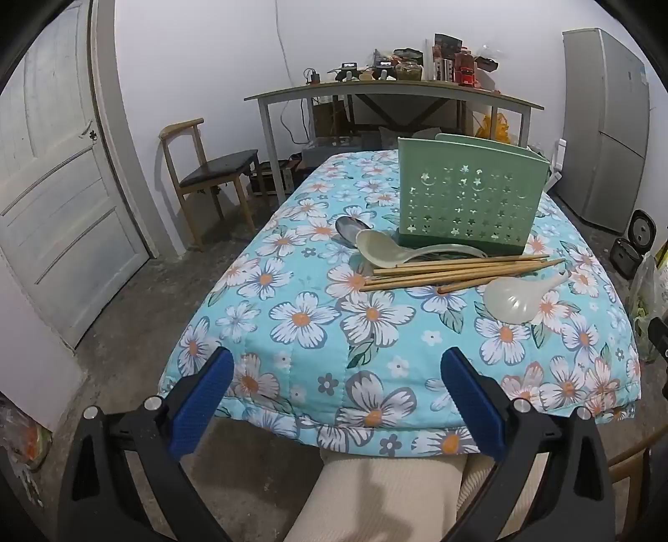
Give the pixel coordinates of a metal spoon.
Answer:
[351, 229]

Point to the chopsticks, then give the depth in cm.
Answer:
(456, 274), 26.5 cm

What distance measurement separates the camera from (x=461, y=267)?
0.267m

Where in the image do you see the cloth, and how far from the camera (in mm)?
(292,321), 246 mm

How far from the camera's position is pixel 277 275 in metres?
0.299

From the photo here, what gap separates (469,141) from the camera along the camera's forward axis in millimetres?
258

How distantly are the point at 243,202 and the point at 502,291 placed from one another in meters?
1.148

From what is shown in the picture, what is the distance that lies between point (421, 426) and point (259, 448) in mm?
584

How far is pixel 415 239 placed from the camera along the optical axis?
1.018ft

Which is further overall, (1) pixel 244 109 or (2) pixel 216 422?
(1) pixel 244 109

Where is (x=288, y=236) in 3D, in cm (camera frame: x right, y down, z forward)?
(-6.5, -6.4, 35.7)

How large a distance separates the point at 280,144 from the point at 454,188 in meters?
2.082

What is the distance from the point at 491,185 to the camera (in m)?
0.236

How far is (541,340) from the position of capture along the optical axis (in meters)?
0.190

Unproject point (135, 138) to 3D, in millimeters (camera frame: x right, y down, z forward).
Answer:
(-962, -692, 812)

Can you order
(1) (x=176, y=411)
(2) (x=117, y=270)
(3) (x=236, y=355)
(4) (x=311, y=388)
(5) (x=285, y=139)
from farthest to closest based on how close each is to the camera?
(5) (x=285, y=139)
(2) (x=117, y=270)
(3) (x=236, y=355)
(4) (x=311, y=388)
(1) (x=176, y=411)

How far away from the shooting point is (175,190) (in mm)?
1045

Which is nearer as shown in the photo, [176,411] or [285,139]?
[176,411]

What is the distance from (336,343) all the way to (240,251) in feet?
3.764

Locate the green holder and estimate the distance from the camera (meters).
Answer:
(468, 196), 0.254 meters

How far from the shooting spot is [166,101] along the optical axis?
0.885 meters
